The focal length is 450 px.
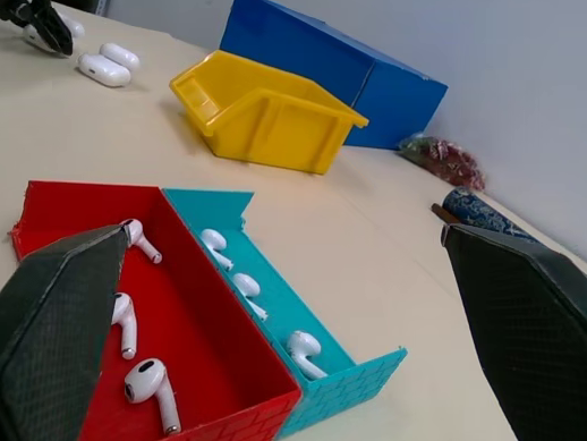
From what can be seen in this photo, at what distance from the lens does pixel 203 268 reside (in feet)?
0.752

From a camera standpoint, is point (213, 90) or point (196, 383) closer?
point (196, 383)

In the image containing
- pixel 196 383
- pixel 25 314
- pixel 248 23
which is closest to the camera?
pixel 25 314

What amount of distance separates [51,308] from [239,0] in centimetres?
83.0

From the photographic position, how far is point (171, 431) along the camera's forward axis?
0.172m

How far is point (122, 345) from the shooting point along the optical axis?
7.65 inches

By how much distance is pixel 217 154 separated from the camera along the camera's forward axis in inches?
17.22

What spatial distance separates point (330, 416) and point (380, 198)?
1.163 ft

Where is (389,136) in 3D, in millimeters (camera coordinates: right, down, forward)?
(165, -145, 781)

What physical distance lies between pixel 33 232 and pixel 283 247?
17.5 cm

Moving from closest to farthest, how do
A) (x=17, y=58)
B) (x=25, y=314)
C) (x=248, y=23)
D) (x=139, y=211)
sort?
1. (x=25, y=314)
2. (x=139, y=211)
3. (x=17, y=58)
4. (x=248, y=23)

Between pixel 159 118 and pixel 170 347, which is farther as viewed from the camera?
pixel 159 118

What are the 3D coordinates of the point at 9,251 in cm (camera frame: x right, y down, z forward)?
(-14.3, 1.6, 21.7)

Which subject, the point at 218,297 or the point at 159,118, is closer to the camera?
the point at 218,297

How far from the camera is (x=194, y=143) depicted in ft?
1.465

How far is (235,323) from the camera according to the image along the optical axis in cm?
20.9

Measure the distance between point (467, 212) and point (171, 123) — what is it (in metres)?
0.370

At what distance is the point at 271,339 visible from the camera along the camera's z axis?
199 mm

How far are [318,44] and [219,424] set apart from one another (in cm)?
62.8

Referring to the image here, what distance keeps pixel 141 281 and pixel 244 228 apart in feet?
0.384

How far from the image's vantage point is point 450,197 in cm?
58.9

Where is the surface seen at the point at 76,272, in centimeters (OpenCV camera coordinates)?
(-3.6, 0.9, 7.2)

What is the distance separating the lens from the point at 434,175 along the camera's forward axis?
0.780m
